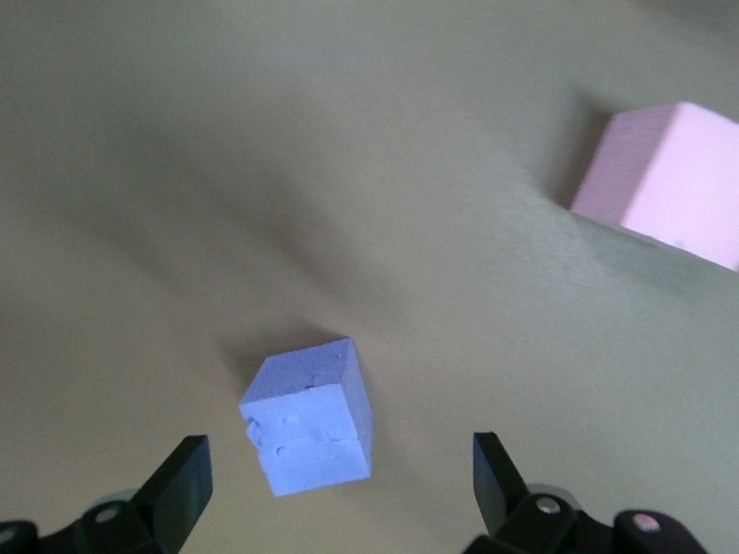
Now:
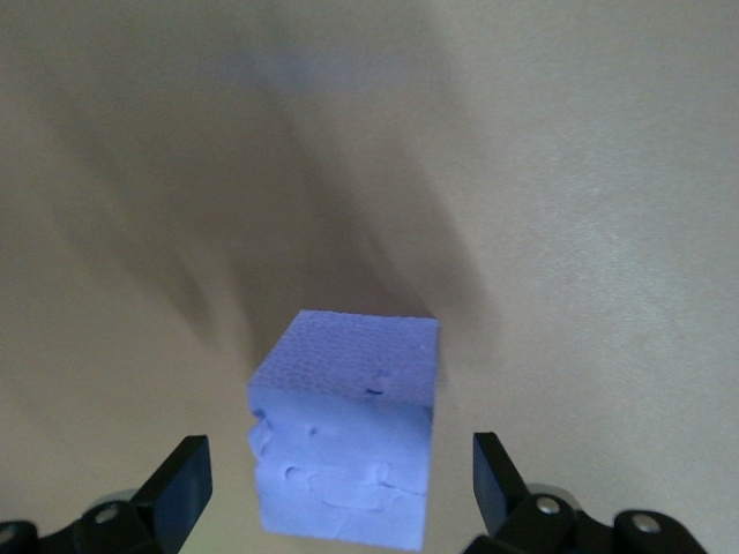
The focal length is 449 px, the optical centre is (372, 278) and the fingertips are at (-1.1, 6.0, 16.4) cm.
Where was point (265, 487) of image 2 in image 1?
[267, 466]
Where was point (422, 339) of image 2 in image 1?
[339, 351]
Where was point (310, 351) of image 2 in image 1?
[272, 377]
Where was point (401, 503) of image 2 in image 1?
[347, 449]
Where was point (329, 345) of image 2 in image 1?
[284, 371]
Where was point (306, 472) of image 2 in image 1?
[288, 447]
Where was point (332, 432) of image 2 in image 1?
[294, 417]
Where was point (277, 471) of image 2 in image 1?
[271, 452]
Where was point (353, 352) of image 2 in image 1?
[298, 370]
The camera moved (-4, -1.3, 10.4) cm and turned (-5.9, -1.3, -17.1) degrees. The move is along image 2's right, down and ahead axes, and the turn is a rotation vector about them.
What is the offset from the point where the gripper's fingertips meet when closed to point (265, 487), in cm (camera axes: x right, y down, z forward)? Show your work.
Same point in image 1: (267, 466)
Lens distortion: small
With the camera's turn undone = (267, 466) rotated by (5.9, 1.3, 17.1) degrees = (239, 378)
Parallax in y = 378 - 487 = -109 px
Pixels from centre = 378 - 278 = 100 px
Depth = (focal length * move down - pixels from centre * move ahead) / parallax = (449 * (-1.3) - 100 * 10.4) / (-109) = (-583.7 - 1040) / (-109) = -1623.7 / (-109) = 14.9 cm
Right of the camera = (x - centre x) * depth / focal length = (265 - 372) * 14.9 / 449 = -3.6 cm
Down from the camera = (y - centre y) * depth / focal length = (487 - 278) * 14.9 / 449 = 6.9 cm
Offset = (right, down, depth) - fingertips = (-3.6, 6.9, 14.9) - (-1.1, 6.0, 16.4) = (-2.5, 0.9, -1.5) cm
Between the fingers? maybe
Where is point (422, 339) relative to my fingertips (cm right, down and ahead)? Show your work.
Same point in image 1: (339, 351)
Lens distortion: small
With the camera's turn undone = (339, 351) rotated by (5.9, 1.3, 17.1) degrees = (336, 294)
Parallax in x = 336 - 422 = -86 px
Pixels from centre = 336 - 372 = -36 px
Depth = (focal length * move right - pixels from centre * move ahead) / parallax = (449 * (-4) - (-36) * 10.4) / (-86) = (-1796 - (-374.4)) / (-86) = -1421.6 / (-86) = 16.5 cm
Right of the camera = (x - centre x) * depth / focal length = (422 - 372) * 16.5 / 449 = 1.8 cm
Down from the camera = (y - centre y) * depth / focal length = (339 - 278) * 16.5 / 449 = 2.2 cm
Offset = (right, down, depth) - fingertips = (1.8, 2.2, 16.5) - (-1.1, 6.0, 16.4) = (2.9, -3.8, 0.1) cm
Between the fingers? no
